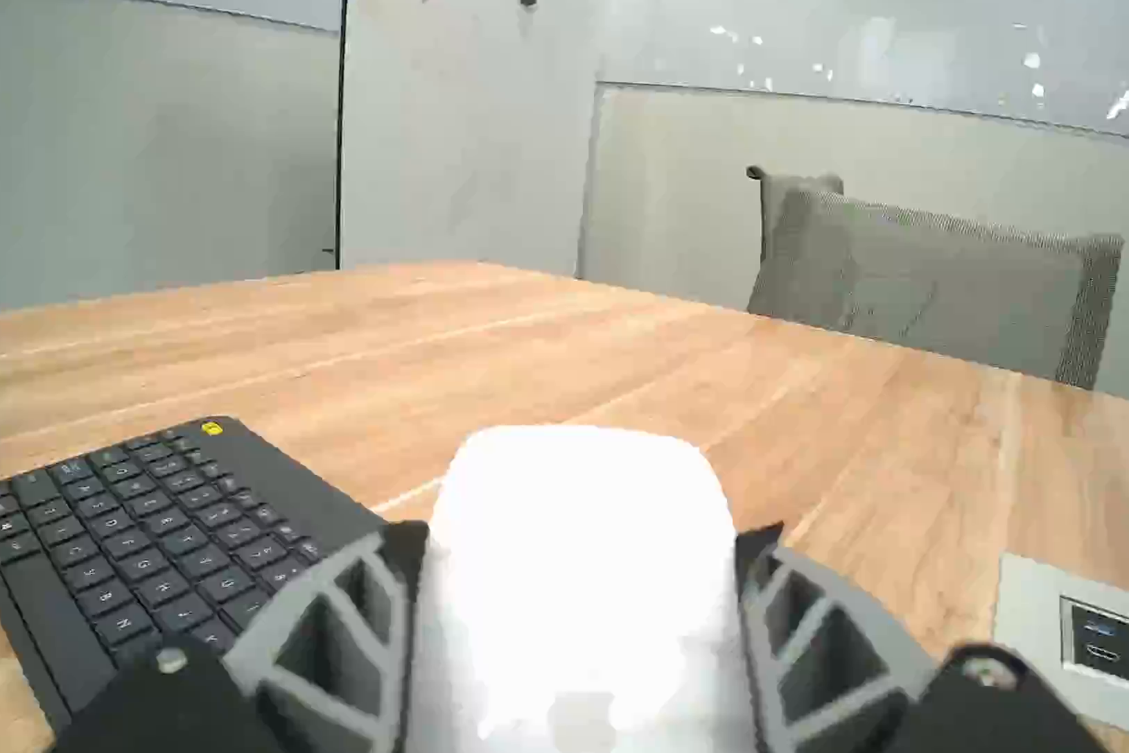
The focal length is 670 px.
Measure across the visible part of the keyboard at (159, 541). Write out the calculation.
True size ≈ 13.8 cm
Edges: (0, 617), (309, 471)
Apparent size = √((309 − 0)² + (617 − 471)²) = 342 px
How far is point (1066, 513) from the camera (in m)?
0.40
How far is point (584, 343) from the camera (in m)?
0.66
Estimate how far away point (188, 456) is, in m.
0.31
